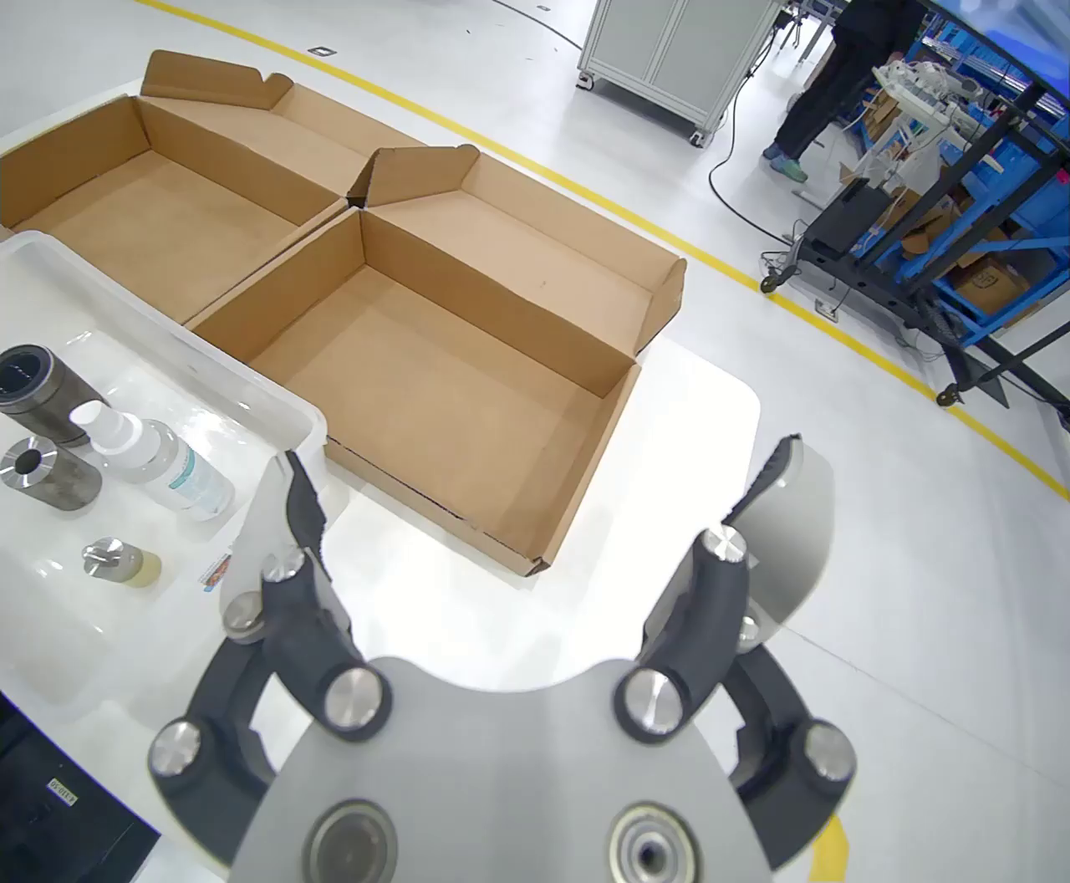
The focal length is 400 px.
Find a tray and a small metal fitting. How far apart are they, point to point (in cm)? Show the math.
Tray: at (276, 402), depth ~ 26.1 cm
Small metal fitting: at (121, 563), depth ~ 23.8 cm
Gap across the image ~ 13.7 cm
Depth gap = 26.1 - 23.8 = 2.3 cm
Total distance = sqrt(gap across the image**2 + depth gap**2) = sqrt(13.7**2 + 2.3**2) = 13.9 cm
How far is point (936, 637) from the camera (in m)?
1.01
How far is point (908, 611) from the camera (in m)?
1.03
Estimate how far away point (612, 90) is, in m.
2.34
